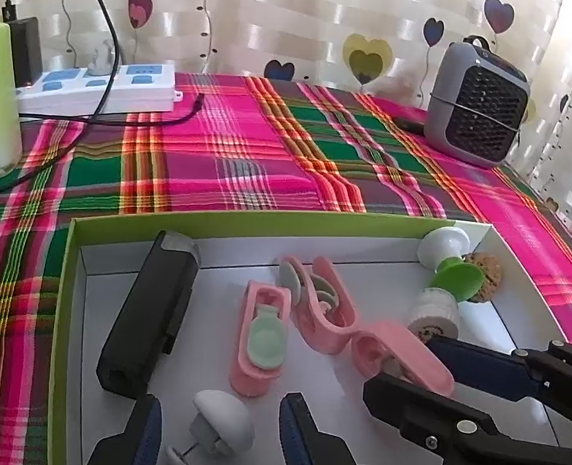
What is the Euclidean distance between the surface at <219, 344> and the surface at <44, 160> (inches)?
About 7.6 inches.
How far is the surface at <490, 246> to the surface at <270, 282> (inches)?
About 5.9 inches.
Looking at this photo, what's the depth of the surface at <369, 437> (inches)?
About 5.3 inches.
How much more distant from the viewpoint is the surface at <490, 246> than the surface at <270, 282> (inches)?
About 1.6 inches.
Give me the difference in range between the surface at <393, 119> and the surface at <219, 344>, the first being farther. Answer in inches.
About 11.3 inches.
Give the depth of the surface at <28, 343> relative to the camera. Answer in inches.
About 5.0 inches.
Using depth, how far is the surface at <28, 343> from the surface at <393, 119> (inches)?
About 17.1 inches.
